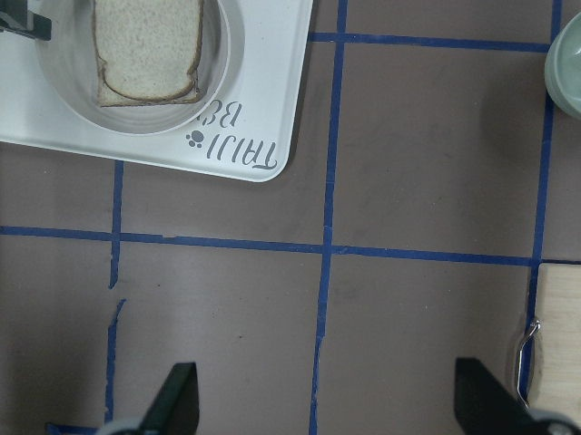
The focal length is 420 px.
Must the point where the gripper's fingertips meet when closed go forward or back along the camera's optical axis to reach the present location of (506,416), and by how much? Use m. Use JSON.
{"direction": "back", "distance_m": 0.050}

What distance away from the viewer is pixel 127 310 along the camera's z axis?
491 mm

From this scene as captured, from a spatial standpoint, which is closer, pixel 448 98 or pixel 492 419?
pixel 492 419

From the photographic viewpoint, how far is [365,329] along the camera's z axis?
487 mm

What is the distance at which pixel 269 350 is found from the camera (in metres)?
0.49

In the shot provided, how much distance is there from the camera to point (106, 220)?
1.603ft

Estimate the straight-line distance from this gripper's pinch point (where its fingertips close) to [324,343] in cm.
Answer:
34.2

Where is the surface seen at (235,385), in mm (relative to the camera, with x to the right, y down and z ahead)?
(-67, 197, 495)

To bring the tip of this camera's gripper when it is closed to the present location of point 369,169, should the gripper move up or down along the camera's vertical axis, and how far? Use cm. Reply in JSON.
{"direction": "up", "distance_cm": 11.3}

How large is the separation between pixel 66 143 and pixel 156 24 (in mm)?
174

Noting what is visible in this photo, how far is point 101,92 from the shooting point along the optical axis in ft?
1.48

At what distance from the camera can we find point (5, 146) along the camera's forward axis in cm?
48.9

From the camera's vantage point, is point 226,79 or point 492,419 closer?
point 492,419

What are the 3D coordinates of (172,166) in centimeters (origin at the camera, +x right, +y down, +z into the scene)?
(-13.7, -5.8, 48.1)

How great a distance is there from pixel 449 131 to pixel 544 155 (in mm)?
108

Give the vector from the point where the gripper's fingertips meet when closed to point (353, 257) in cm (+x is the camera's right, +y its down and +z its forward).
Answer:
(5.8, -1.1, 32.3)

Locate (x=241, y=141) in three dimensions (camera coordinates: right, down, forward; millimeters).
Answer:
(-58, -86, 478)

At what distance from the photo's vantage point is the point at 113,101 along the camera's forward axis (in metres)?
0.45

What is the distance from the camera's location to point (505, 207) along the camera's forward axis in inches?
18.67

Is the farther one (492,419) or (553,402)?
(553,402)

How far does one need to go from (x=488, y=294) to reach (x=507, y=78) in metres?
0.24

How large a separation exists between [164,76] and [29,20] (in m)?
0.13

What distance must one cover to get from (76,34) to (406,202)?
0.42 meters

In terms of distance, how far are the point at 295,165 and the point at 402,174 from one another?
0.12m

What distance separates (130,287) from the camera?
0.49 m
